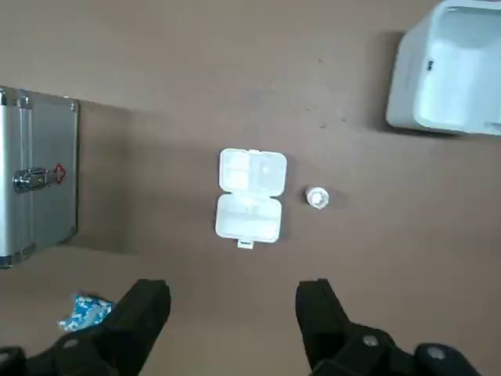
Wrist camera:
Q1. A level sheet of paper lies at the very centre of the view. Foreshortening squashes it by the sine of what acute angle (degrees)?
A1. 79°.

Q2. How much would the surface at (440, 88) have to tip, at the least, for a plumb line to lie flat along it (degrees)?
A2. 89°.

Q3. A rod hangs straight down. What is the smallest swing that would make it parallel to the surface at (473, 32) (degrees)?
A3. 5°.

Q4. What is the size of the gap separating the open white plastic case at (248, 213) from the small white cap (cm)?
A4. 3.7 cm.

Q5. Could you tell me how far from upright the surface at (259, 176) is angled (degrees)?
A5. 79°.

